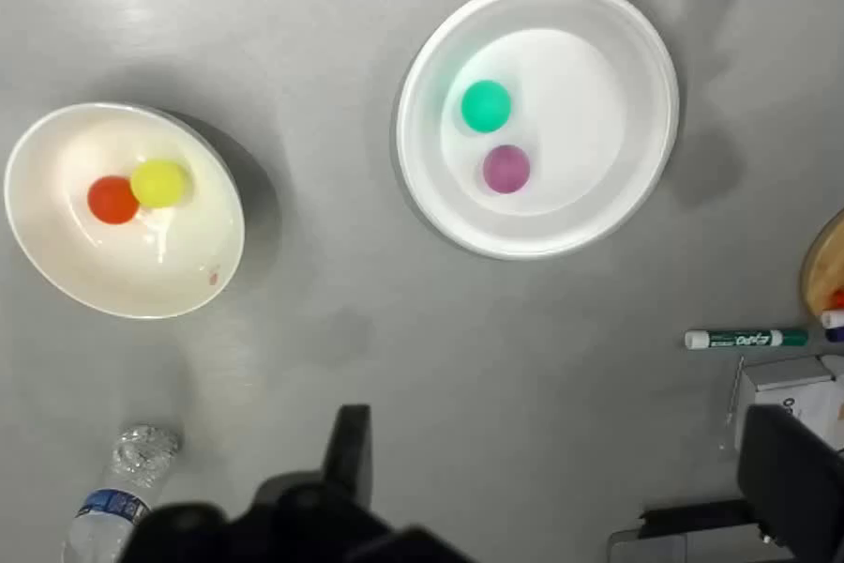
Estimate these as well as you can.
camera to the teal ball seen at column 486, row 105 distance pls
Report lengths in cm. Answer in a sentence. From the lens, the teal ball seen at column 486, row 105 is about 52.9 cm away.
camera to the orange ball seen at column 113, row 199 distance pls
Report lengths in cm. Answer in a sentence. From the lens, the orange ball seen at column 113, row 199 is about 54.9 cm away.
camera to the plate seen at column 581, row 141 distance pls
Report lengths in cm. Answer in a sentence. From the lens, the plate seen at column 581, row 141 is about 57.5 cm away.
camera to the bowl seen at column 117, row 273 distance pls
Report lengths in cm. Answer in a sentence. From the lens, the bowl seen at column 117, row 273 is about 58.4 cm away.
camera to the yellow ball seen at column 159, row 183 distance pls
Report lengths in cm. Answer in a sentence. From the lens, the yellow ball seen at column 159, row 183 is about 53.5 cm away.
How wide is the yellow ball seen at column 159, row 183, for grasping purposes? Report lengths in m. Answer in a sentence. A gripper closing on the yellow ball seen at column 159, row 183 needs an opening of about 0.045 m.
